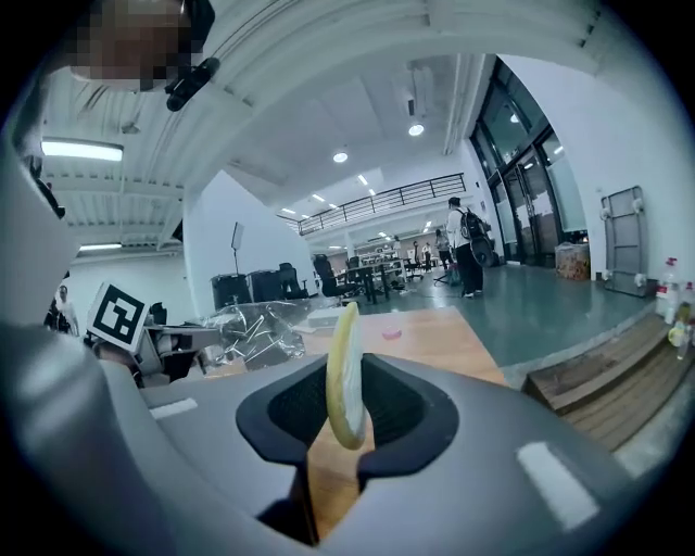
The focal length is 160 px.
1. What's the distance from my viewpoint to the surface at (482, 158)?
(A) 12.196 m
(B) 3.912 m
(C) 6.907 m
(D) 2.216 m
B
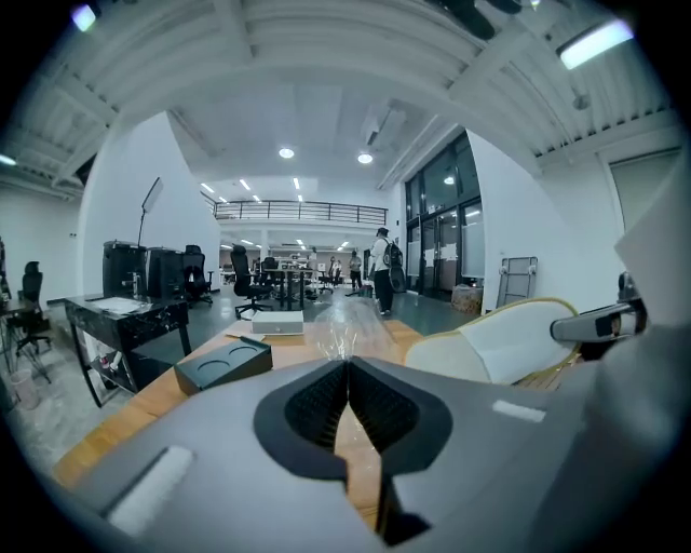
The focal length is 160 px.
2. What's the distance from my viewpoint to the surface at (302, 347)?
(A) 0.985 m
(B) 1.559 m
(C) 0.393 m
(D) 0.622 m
D
